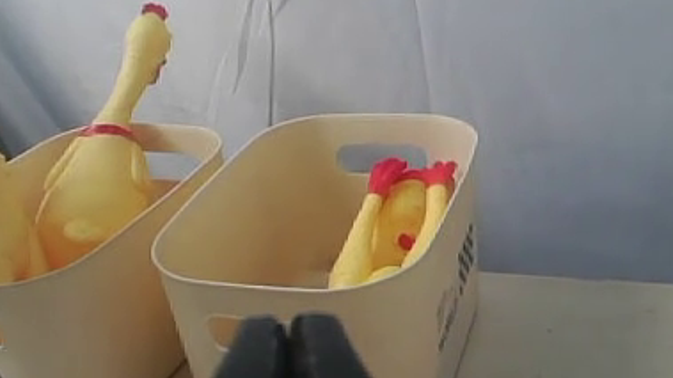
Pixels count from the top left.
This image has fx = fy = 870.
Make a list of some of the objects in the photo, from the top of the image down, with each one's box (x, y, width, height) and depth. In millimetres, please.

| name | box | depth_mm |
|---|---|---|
| yellow rubber chicken | [36, 4, 136, 264] | 648 |
| yellow rubber chicken | [329, 158, 127, 131] | 627 |

